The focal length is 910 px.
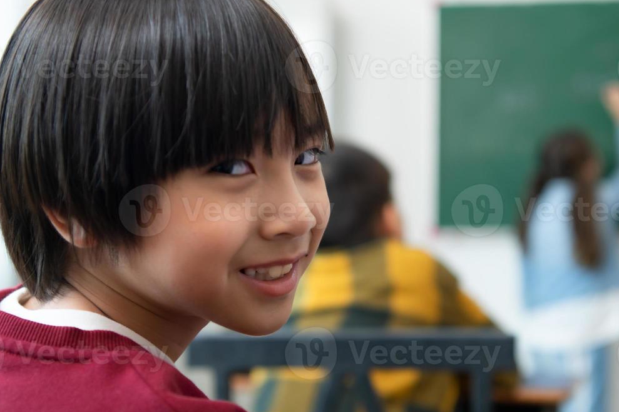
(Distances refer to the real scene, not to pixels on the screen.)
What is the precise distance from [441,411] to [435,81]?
8.34 feet

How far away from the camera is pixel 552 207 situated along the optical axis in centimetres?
392

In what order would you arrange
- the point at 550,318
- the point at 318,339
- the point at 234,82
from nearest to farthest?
the point at 234,82 < the point at 318,339 < the point at 550,318

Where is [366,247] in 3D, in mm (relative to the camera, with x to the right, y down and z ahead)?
(139, 101, 2213)

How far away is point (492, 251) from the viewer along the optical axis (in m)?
4.30

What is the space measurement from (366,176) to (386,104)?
7.36 ft

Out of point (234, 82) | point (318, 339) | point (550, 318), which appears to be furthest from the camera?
point (550, 318)

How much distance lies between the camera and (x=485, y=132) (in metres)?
4.34

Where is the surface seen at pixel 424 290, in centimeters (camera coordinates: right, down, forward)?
(27, 20, 216)

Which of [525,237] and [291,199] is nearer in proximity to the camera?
[291,199]

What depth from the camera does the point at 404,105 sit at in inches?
174

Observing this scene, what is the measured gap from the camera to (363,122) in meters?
4.45

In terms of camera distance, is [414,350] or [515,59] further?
[515,59]

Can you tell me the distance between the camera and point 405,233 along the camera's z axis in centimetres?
435

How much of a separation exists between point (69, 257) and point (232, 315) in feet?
0.45

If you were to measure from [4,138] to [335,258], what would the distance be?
1.53 m

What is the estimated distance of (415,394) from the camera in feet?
6.84

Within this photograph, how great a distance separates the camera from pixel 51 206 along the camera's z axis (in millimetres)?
692

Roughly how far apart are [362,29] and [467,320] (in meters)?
2.47

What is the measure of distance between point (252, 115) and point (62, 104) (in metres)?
0.14

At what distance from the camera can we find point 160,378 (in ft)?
1.99

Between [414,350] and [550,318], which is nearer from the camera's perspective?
[414,350]

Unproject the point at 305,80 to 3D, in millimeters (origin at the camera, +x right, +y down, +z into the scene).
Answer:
(-3, -102, 740)
